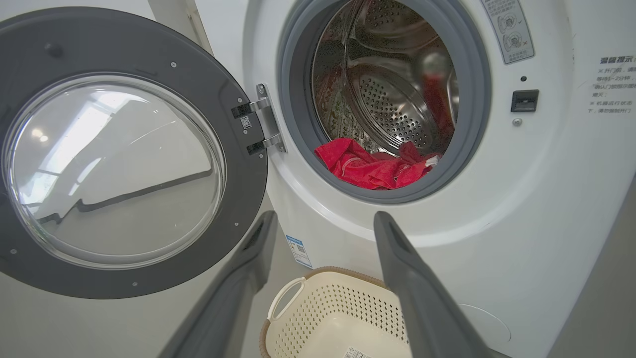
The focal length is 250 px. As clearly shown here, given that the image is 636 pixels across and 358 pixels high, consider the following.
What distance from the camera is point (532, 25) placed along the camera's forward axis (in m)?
0.20

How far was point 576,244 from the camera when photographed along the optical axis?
0.25 m

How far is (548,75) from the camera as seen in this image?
21.0 centimetres

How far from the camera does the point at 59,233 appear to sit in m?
0.32

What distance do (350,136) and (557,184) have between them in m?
0.48

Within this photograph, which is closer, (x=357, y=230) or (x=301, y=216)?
(x=357, y=230)

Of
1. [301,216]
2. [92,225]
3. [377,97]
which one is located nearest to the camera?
[92,225]

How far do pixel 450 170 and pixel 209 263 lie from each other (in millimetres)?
441

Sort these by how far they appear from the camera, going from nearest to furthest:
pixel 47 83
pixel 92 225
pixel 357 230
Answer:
1. pixel 47 83
2. pixel 92 225
3. pixel 357 230

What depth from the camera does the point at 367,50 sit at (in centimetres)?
59.8

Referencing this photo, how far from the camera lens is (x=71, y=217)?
0.33m

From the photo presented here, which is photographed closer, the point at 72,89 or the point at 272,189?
the point at 72,89

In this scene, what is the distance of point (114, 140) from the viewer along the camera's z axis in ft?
1.10

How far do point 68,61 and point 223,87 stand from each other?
0.20 metres

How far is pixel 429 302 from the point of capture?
0.06 metres

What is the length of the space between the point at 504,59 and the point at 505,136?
0.08 meters

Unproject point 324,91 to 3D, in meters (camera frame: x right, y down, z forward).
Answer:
(0.020, -0.225, 0.614)

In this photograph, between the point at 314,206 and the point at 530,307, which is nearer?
the point at 530,307

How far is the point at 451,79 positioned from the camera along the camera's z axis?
0.54 meters

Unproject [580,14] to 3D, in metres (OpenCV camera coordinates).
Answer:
(0.199, -0.126, 0.168)

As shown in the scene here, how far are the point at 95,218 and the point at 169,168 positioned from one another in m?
0.12

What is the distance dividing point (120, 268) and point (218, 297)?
1.415 feet

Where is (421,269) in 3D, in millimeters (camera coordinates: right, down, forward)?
(30, 25, 69)
